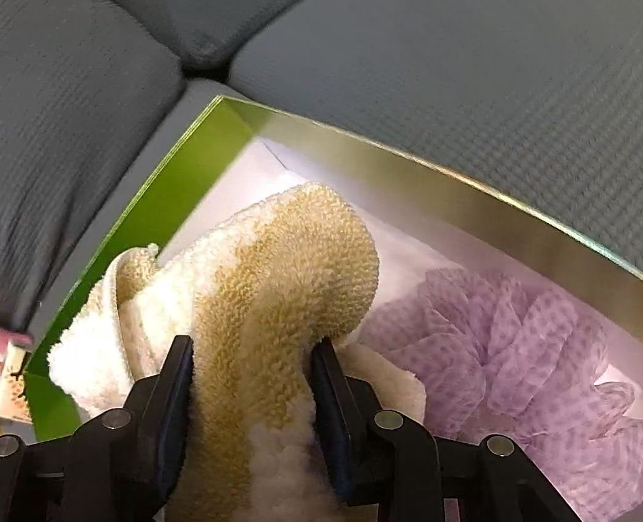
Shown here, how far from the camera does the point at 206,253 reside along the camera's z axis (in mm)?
113

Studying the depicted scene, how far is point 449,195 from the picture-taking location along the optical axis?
109 mm

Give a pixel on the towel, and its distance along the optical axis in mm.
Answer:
(275,260), 107 mm

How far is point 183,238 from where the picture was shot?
0.197 metres

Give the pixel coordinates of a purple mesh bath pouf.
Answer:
(524, 372)

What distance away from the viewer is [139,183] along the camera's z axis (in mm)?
332

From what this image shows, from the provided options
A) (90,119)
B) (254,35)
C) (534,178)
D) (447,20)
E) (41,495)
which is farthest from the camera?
(254,35)

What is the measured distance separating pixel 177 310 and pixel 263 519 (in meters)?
0.067

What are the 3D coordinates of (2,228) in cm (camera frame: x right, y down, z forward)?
(-30.9, -3.1, 27.9)

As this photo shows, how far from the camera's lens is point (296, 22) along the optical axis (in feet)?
1.100

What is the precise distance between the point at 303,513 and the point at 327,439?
0.021 metres

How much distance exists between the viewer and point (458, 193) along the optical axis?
0.104 m

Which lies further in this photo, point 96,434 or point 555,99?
point 555,99

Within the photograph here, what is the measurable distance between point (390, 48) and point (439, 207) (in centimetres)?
19.2

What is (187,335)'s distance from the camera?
10.5 centimetres

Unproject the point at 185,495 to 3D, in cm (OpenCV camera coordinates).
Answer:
(-3.1, 6.0, 7.9)

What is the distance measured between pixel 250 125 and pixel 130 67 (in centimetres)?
22.5

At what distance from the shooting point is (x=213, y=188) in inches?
7.78

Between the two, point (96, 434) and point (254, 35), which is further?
point (254, 35)
